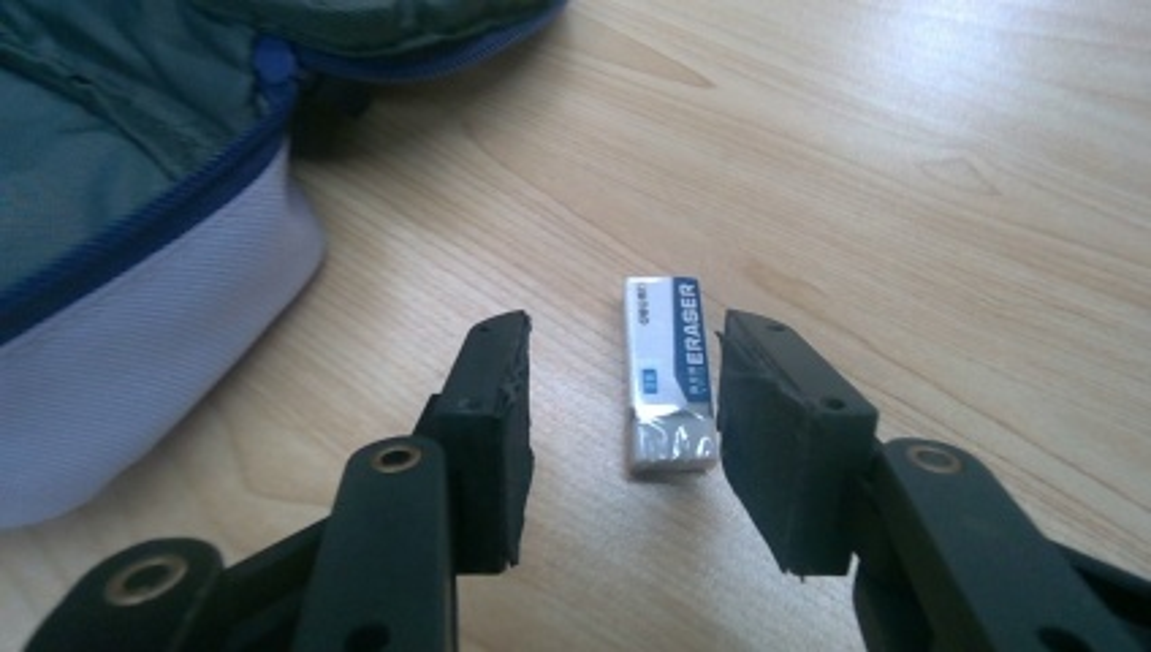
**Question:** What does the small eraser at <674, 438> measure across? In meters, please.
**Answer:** approximately 0.016 m

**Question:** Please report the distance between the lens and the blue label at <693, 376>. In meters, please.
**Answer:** approximately 0.127 m

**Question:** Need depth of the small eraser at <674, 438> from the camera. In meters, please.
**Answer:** approximately 0.122 m

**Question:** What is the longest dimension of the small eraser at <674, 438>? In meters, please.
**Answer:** approximately 0.043 m

